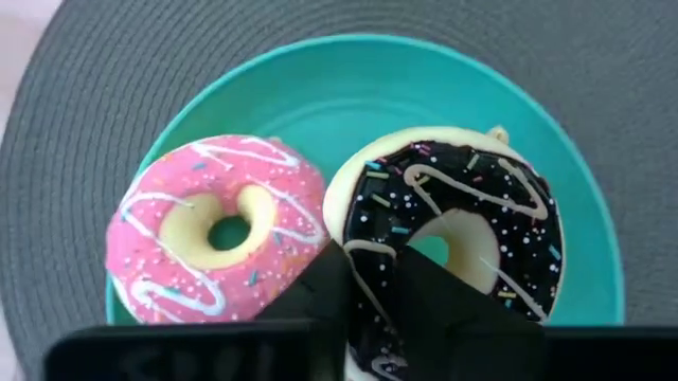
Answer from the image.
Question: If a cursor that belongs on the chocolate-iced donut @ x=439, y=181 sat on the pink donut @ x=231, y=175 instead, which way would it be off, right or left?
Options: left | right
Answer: left

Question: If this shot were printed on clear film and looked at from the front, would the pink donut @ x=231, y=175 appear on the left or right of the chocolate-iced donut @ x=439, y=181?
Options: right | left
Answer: left

